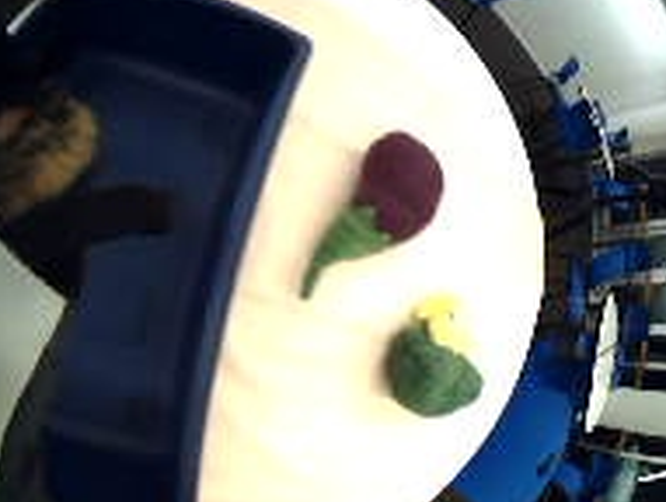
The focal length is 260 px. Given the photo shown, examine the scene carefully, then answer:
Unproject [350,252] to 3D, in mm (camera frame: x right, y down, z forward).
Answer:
(16, 1, 246)

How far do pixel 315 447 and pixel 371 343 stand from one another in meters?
0.14

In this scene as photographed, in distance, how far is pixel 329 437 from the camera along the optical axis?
0.25 metres

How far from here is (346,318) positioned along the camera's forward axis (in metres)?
0.28

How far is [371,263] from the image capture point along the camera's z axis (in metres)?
0.30

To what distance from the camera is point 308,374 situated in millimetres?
253

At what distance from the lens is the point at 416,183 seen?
0.25m

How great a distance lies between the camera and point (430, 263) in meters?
0.34

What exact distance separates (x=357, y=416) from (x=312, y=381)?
0.08 metres

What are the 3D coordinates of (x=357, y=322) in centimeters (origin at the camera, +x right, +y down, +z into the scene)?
(2.8, 7.9, 28.4)

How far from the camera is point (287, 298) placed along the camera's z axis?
24.9cm

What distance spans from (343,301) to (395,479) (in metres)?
0.28

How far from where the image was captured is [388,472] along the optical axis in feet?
0.92

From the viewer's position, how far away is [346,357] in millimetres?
276

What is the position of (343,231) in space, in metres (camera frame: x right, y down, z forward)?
(0.010, -0.018, 0.246)

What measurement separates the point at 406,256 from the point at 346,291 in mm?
95
